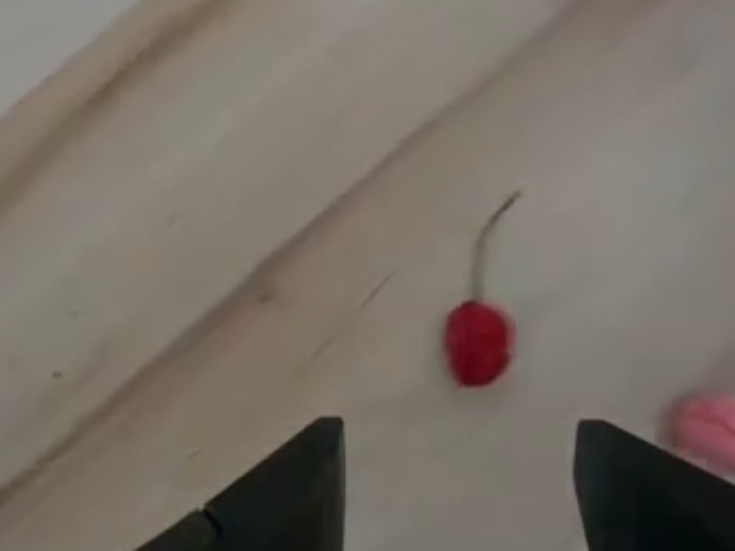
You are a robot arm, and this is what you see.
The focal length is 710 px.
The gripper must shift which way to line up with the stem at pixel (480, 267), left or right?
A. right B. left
A.
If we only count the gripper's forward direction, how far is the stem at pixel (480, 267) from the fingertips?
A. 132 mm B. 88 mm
A.
